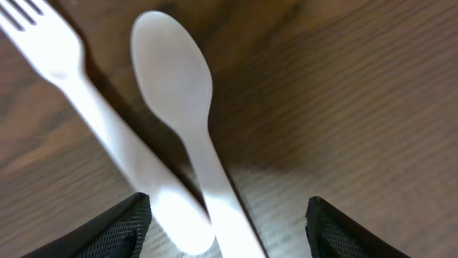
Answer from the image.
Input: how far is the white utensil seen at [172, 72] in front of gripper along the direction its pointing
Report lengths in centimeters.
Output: The white utensil seen at [172, 72] is 4.2 cm ahead.
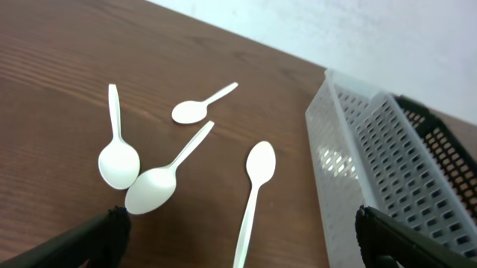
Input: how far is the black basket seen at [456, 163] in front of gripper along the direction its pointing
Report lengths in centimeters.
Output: The black basket seen at [456, 163] is 25.0 cm ahead.
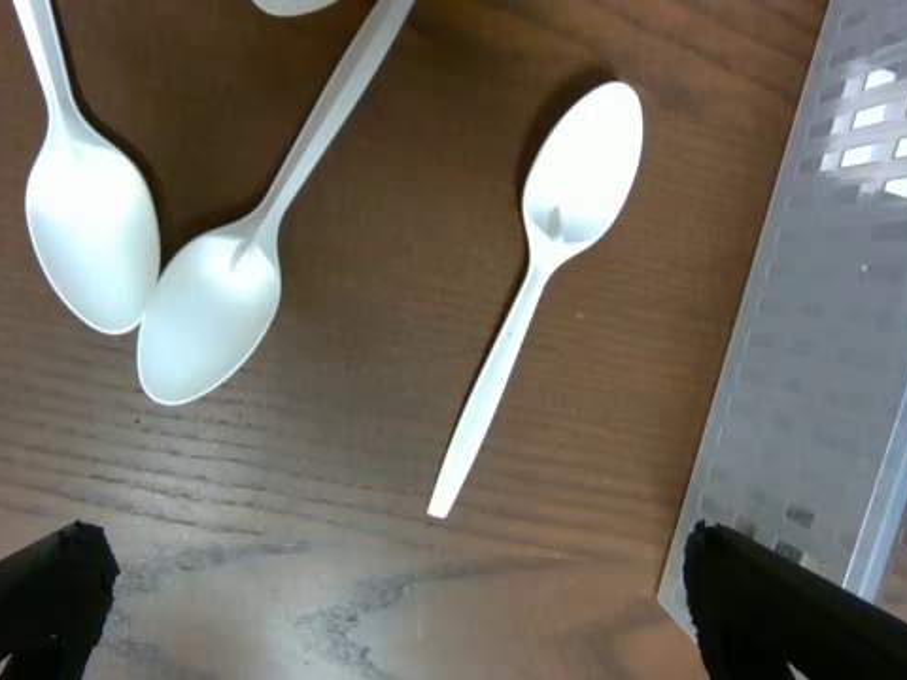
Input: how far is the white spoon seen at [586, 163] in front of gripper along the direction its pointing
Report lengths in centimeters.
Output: The white spoon seen at [586, 163] is 15.3 cm ahead.
